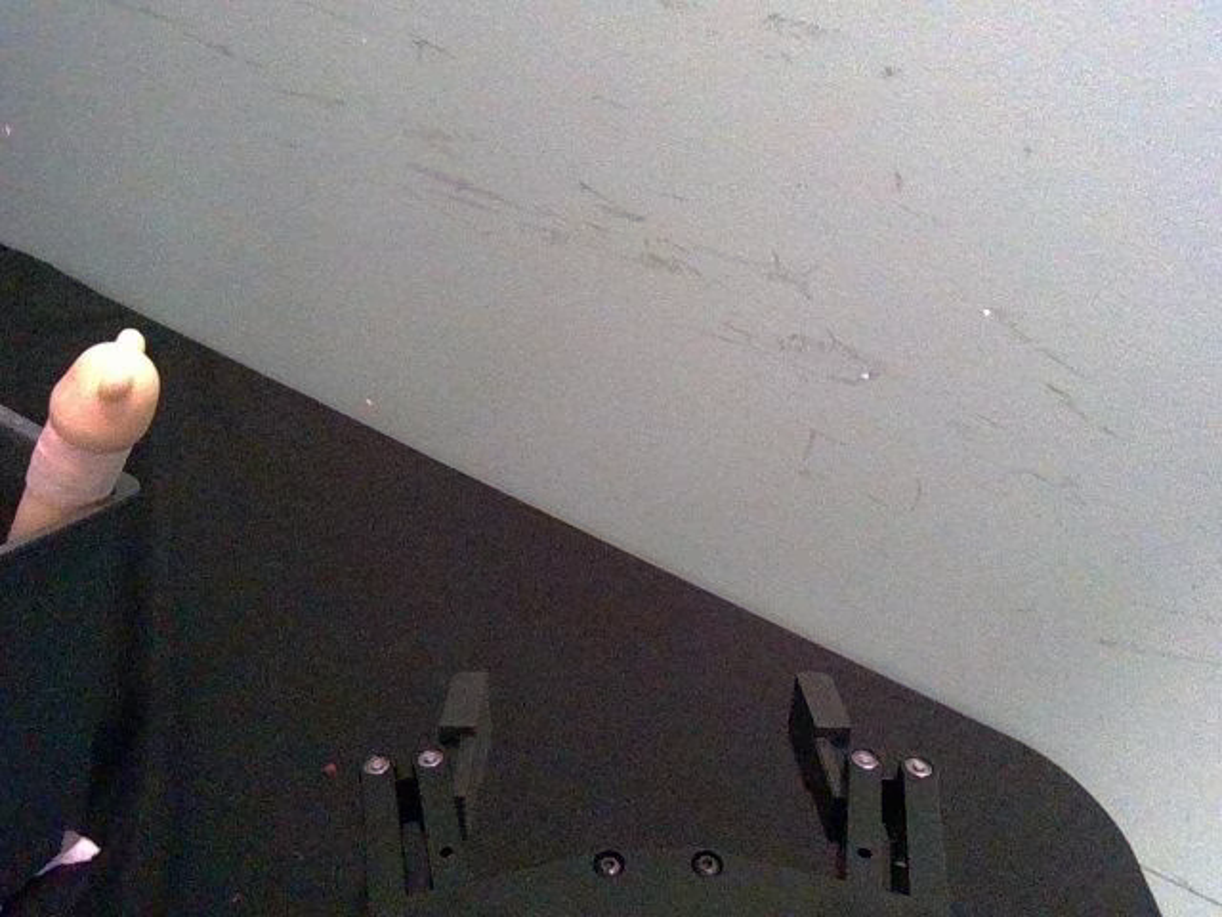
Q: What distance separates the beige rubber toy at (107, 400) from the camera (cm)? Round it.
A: 14
